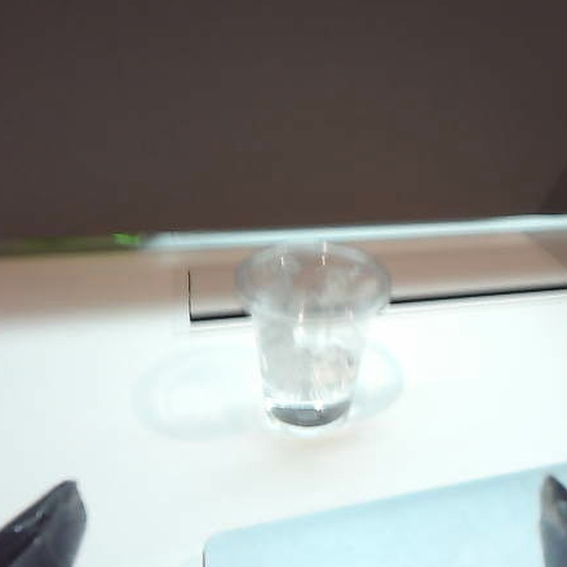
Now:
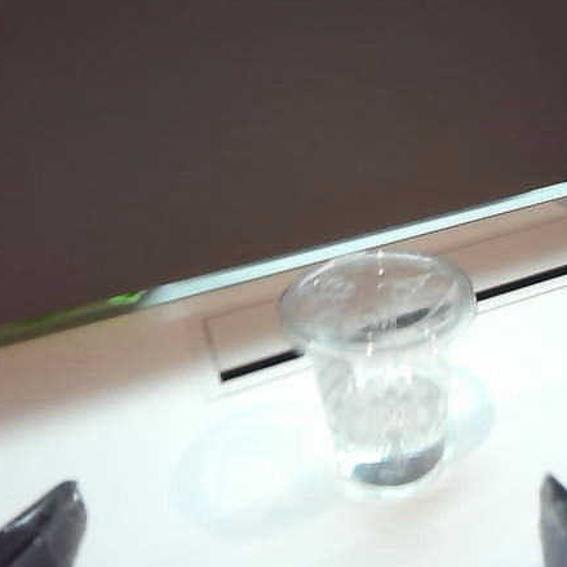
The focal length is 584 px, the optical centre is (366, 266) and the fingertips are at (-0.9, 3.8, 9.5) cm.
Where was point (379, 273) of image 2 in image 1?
[321, 260]
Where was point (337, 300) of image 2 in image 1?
[284, 275]
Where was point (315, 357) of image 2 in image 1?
[257, 316]
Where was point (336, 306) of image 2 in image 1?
[283, 280]
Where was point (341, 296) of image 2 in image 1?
[288, 273]
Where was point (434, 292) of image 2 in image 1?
[360, 283]
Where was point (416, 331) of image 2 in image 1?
[337, 309]
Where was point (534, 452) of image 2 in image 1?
[427, 423]
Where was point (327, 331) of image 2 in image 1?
[272, 298]
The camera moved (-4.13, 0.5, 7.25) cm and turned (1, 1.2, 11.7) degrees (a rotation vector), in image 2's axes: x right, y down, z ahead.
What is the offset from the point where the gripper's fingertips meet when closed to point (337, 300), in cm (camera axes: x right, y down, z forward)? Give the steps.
In image 1: (284, 275)
Lens distortion: small
Without the rotation = (284, 275) rotated by (-1, -1.2, -11.7) degrees = (276, 303)
Disparity in x = 276 − 337 = -61 px
Pixels from centre = 276 − 366 = -90 px
Depth = (focal length × move right − pixels from centre × move ahead) ÷ disparity = (584 × (-4.13) − (-90) × 7.25) ÷ (-61) = (-2411.92 − (-652.5)) ÷ (-61) = -1759.42 ÷ (-61) = 28.8 cm
Right of the camera = (x − centre x) × depth ÷ focal length = (337 − 366) × 28.8 ÷ 584 = -1.4 cm
Down from the camera = (y − centre y) × depth ÷ focal length = (300 − 266) × 28.8 ÷ 584 = 1.7 cm
Offset = (right, down, depth) − fingertips = (-1.4, 1.7, 28.8) − (-0.9, 3.8, 9.5) = (-0.5, -2.1, 19.3) cm
Is that point where the fingertips would close? no
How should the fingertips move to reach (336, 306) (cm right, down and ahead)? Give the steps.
In image 1: (283, 280)
Lens distortion: small
Without the rotation = (283, 280) rotated by (-1, -1.2, -11.7) degrees = (276, 308)
Disparity in x = 276 − 336 = -60 px
Pixels from centre = 276 − 366 = -90 px
Depth = (focal length × move right − pixels from centre × move ahead) ÷ disparity = (584 × (-4.13) − (-90) × 7.25) ÷ (-60) = (-2411.92 − (-652.5)) ÷ (-60) = -1759.42 ÷ (-60) = 29.3 cm
Right of the camera = (x − centre x) × depth ÷ focal length = (336 − 366) × 29.3 ÷ 584 = -1.5 cm
Down from the camera = (y − centre y) × depth ÷ focal length = (306 − 266) × 29.3 ÷ 584 = 2.0 cm
Offset = (right, down, depth) − fingertips = (-1.5, 2.0, 29.3) − (-0.9, 3.8, 9.5) = (-0.6, -1.8, 19.8) cm
Is that point where the fingertips would close? no
